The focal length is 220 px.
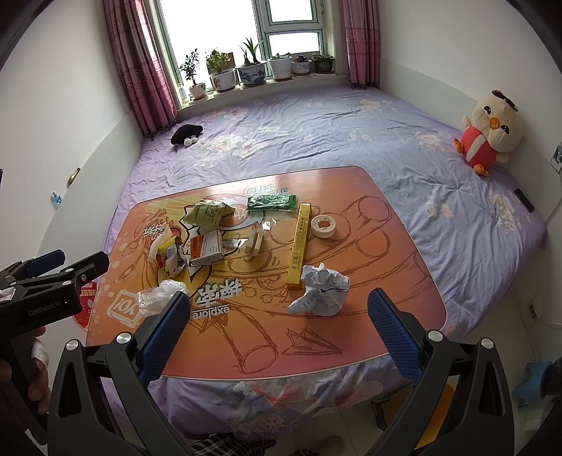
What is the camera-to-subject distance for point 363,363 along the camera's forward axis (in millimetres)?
400

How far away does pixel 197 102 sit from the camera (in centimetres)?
144.6

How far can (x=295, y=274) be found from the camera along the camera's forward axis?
27.7cm

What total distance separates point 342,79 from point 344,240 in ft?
6.335

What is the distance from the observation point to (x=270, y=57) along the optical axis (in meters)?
1.429

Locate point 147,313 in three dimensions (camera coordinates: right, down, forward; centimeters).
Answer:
(-17.3, 10.7, 22.7)

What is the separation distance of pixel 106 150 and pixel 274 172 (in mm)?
953

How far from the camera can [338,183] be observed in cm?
42.2

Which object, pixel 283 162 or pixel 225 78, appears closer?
pixel 283 162

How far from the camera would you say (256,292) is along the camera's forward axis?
279 millimetres

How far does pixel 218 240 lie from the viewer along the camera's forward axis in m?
0.324

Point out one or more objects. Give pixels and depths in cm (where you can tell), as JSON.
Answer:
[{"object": "plush chick", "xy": [488, 130]}, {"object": "long yellow box", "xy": [300, 240], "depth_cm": 31.5}, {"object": "crumpled white paper ball", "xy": [321, 291], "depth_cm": 23.1}, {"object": "tape roll", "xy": [324, 226], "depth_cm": 34.3}]

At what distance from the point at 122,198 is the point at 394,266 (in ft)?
3.983

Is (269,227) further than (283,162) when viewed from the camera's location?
No

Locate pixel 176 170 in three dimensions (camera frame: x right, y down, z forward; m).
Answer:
(-0.568, -0.330, 1.048)

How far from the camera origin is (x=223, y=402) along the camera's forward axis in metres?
0.347

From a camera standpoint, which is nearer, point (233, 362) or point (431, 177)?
point (233, 362)

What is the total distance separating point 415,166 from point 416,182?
12.7 cm
